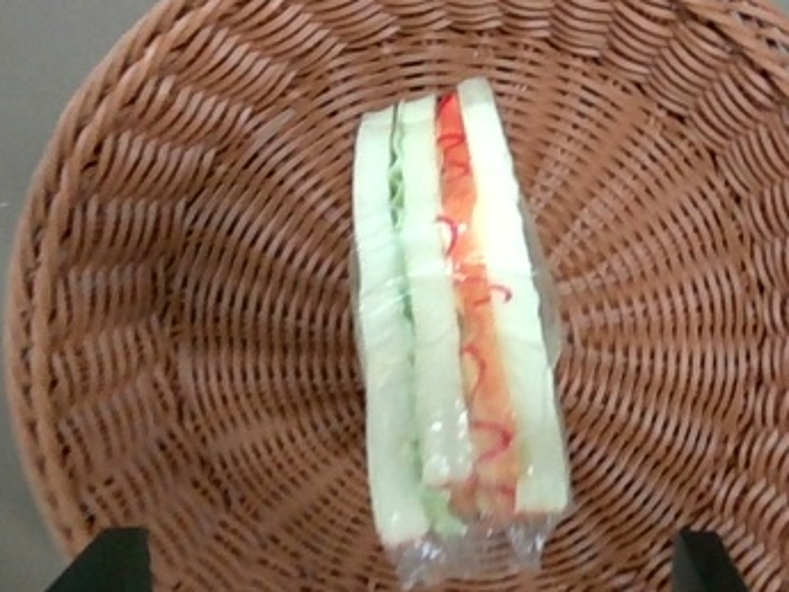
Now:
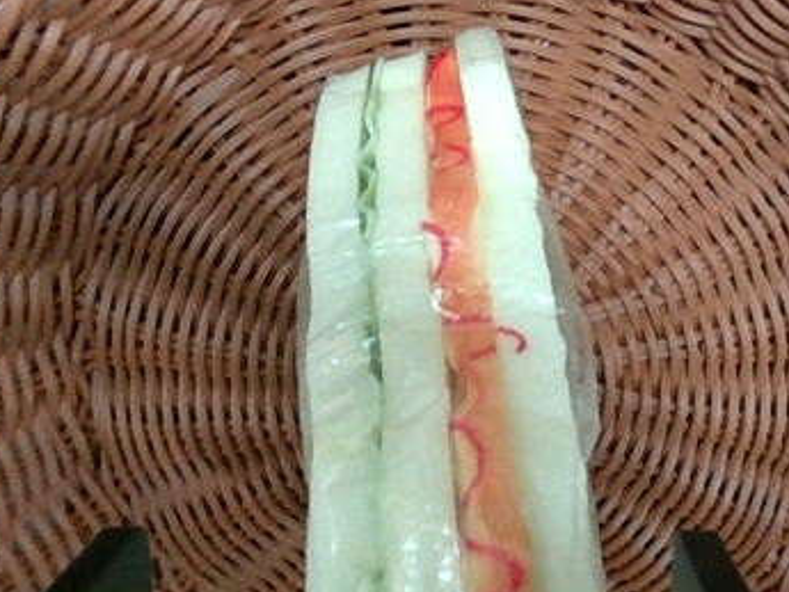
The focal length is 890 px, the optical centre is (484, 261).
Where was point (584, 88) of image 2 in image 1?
[553, 120]
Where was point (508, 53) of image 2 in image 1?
[496, 95]
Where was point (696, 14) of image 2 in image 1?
[635, 65]
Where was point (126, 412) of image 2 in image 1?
[206, 373]
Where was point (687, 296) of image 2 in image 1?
[633, 275]
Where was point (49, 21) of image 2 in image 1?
[164, 77]
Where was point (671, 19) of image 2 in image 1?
[617, 68]
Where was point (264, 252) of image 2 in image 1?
[313, 247]
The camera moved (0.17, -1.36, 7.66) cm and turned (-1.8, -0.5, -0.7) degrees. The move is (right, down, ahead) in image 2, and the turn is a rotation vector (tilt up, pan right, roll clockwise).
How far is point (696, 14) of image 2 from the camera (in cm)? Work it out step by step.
Match in image 1: (635, 65)
Lens distortion: small
With the camera's turn undone = (635, 65) rotated by (1.8, 0.5, 0.7) degrees = (647, 37)
Disparity in x = 647 − 696 = -49 px
Pixels from centre = 647 − 484 = 163 px
Depth = (focal length × move right − pixels from centre × move ahead) ÷ disparity = (890 × 0.17 − 163 × 7.66) ÷ (-49) = (151.3 − 1248.58) ÷ (-49) = -1097.28 ÷ (-49) = 22.4 cm
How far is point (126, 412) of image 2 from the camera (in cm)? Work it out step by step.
Match in image 1: (206, 373)
Lens distortion: small
With the camera's turn undone = (206, 373) rotated by (1.8, 0.5, 0.7) degrees = (214, 341)
Disparity in x = 214 − 126 = 88 px
Pixels from centre = 214 − 484 = -270 px
Depth = (focal length × move right − pixels from centre × move ahead) ÷ disparity = (890 × 0.17 − (-270) × 7.66) ÷ 88 = (151.3 − (-2068.2)) ÷ 88 = 2219.5 ÷ 88 = 25.2 cm
